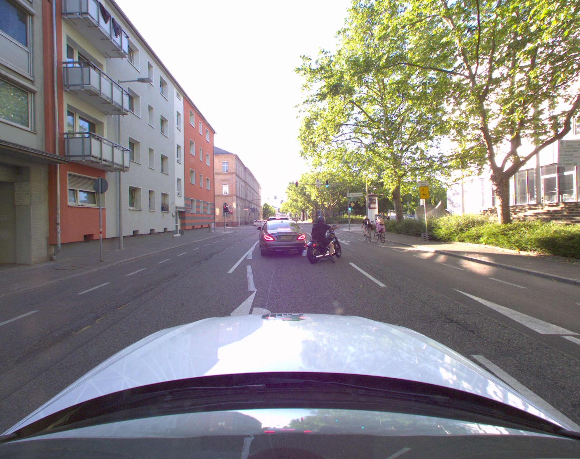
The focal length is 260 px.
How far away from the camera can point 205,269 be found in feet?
26.2

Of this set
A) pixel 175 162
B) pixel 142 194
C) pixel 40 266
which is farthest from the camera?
pixel 175 162

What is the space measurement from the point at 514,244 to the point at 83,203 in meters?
17.8

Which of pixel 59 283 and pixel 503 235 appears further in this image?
pixel 503 235

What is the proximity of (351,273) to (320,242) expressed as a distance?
2118mm

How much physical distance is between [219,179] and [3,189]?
40.2 meters

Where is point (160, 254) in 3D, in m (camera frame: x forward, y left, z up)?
(11.83, 6.14, -1.15)

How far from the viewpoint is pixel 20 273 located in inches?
286

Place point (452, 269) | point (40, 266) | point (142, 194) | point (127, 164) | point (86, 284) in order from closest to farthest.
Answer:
point (86, 284)
point (452, 269)
point (40, 266)
point (127, 164)
point (142, 194)

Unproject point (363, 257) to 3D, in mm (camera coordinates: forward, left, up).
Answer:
(9974, -2764, -1025)

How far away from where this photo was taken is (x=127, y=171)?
39.3 feet

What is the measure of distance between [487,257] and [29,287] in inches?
542

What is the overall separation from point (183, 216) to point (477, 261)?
20463mm

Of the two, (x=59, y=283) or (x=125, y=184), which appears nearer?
(x=59, y=283)

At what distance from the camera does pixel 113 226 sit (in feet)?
40.8

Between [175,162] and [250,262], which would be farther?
[175,162]

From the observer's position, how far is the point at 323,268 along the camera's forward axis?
774 centimetres

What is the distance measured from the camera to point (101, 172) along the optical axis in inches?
453

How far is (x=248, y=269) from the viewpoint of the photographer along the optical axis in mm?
7753

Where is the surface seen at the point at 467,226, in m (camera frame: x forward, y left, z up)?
(13.39, -8.94, 0.20)

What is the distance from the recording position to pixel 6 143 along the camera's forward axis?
671 centimetres

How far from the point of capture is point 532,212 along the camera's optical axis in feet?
57.2

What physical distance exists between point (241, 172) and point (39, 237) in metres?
47.6
